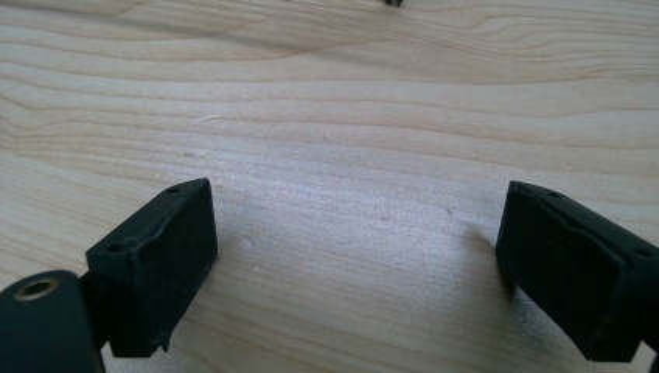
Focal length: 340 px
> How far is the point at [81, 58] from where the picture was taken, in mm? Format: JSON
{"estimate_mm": 135}
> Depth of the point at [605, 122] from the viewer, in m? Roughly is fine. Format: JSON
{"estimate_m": 0.12}
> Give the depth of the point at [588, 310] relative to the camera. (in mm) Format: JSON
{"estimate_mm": 62}
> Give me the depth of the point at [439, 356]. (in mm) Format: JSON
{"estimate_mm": 88}
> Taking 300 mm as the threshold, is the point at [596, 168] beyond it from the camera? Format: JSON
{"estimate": false}
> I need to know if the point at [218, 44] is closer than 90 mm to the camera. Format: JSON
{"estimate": false}
